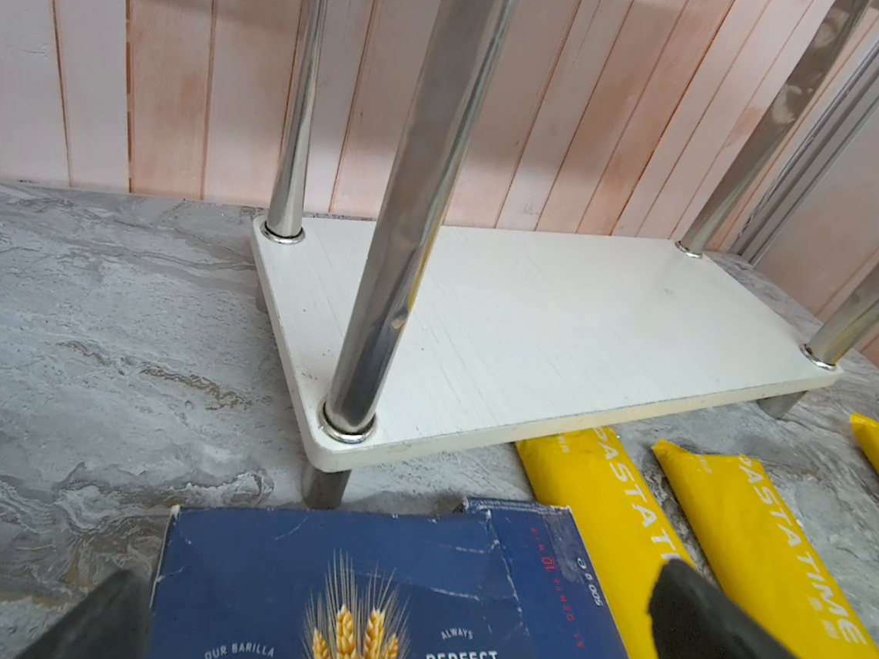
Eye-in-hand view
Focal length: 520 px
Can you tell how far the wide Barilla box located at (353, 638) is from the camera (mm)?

about 180 millimeters

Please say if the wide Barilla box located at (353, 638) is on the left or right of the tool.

left

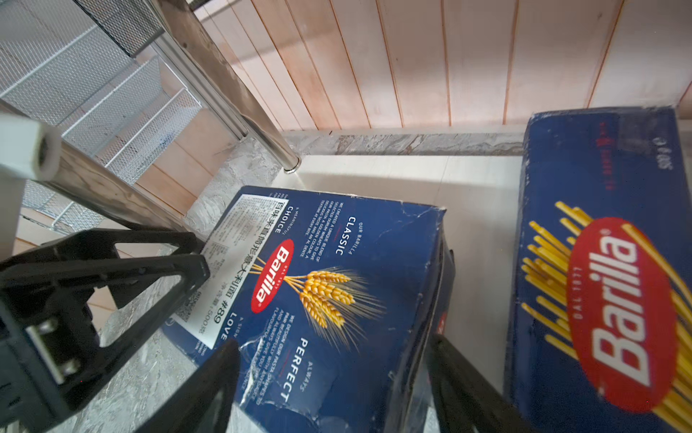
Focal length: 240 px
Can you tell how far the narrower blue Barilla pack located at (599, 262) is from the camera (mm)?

about 122 millimeters

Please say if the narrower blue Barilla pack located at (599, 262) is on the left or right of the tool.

right

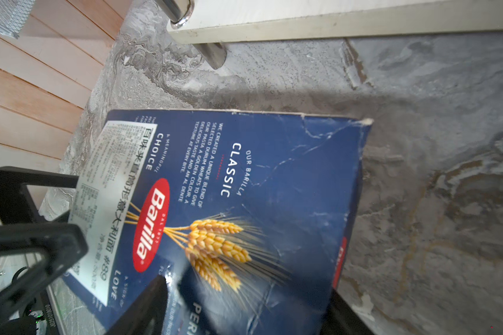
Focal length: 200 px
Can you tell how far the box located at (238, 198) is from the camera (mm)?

about 94 millimeters

